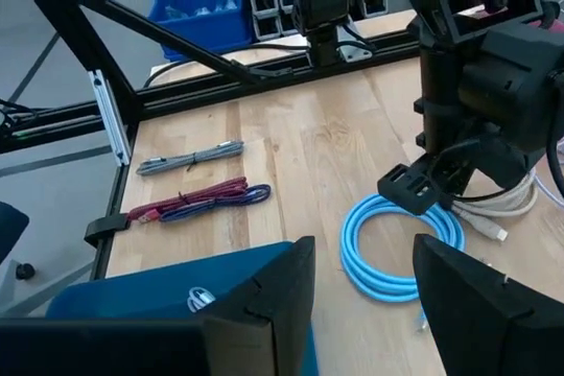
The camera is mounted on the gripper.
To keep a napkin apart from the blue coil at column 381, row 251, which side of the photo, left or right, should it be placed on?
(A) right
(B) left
(B) left
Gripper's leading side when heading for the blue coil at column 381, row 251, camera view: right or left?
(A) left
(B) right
(B) right
